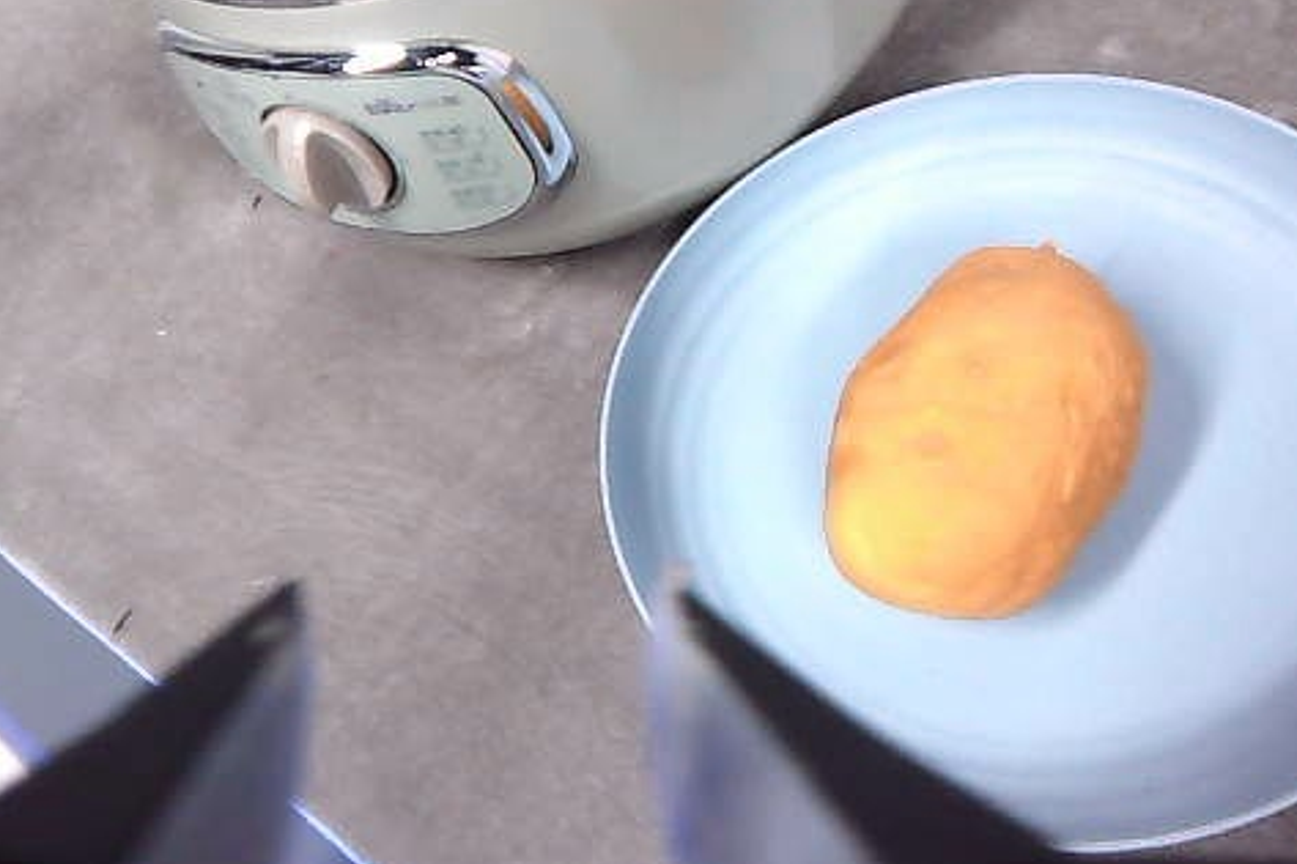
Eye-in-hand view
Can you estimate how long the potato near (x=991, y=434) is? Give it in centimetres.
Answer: 9
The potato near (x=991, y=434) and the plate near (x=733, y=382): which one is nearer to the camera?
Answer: potato
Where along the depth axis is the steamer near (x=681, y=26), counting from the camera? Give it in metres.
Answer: 0.31
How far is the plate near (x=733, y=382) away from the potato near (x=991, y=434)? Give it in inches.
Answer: 4
